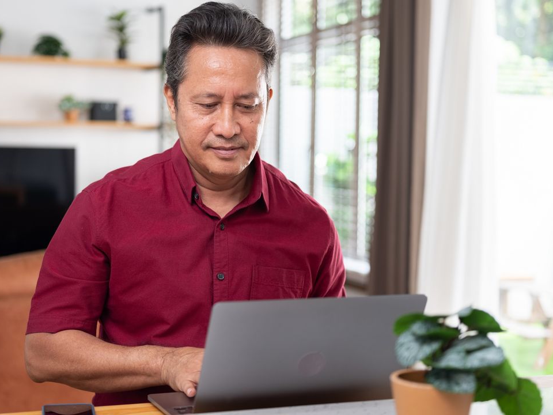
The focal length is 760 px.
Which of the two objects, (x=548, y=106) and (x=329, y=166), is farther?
(x=329, y=166)

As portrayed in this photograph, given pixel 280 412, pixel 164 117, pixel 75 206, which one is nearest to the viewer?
pixel 280 412

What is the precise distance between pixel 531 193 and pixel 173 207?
235 centimetres

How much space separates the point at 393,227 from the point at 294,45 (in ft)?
7.16

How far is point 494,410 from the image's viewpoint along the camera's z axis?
1.04 meters

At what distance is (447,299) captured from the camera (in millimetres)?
3475

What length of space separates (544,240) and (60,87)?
387cm

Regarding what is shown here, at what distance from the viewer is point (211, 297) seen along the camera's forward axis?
1.45m

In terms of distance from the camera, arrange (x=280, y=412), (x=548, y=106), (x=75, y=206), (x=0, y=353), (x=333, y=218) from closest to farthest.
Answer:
(x=280, y=412)
(x=75, y=206)
(x=0, y=353)
(x=548, y=106)
(x=333, y=218)

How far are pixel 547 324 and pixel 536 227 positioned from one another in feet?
1.41

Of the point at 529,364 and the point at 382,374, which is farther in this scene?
the point at 529,364

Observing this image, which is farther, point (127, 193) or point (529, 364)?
point (529, 364)

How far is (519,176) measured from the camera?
343 cm

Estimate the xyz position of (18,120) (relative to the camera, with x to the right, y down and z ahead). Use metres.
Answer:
(-1.94, -0.66, 5.70)

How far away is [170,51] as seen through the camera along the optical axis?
4.84 feet

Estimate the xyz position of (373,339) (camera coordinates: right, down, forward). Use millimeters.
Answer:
(129, 175, 1011)

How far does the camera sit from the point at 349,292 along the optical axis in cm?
487

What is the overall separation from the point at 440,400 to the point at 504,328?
0.36 ft

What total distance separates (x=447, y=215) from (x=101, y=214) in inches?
93.7

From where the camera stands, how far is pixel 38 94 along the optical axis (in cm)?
574

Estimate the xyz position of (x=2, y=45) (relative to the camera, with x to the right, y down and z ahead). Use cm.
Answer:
(-203, -120, 562)

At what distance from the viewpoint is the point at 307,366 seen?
101cm

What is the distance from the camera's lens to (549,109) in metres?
3.31
